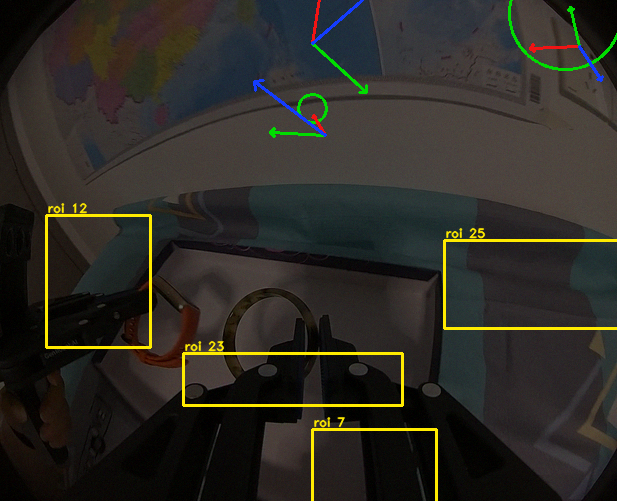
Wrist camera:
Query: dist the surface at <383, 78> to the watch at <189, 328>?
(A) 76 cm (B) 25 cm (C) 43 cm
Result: (B) 25 cm
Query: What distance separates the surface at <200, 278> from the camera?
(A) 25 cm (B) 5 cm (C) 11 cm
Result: (A) 25 cm
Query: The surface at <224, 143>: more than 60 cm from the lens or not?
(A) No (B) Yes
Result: (A) No
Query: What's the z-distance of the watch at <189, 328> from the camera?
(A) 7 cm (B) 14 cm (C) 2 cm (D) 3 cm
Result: (B) 14 cm
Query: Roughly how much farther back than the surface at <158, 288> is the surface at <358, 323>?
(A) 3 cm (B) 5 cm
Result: (A) 3 cm
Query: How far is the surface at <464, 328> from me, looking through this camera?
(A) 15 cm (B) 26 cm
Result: (A) 15 cm
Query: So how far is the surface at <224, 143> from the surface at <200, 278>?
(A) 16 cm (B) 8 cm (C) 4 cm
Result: (A) 16 cm
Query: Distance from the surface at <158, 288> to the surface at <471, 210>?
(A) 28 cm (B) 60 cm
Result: (A) 28 cm
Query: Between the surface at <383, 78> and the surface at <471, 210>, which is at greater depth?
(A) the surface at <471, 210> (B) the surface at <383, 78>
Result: (A) the surface at <471, 210>
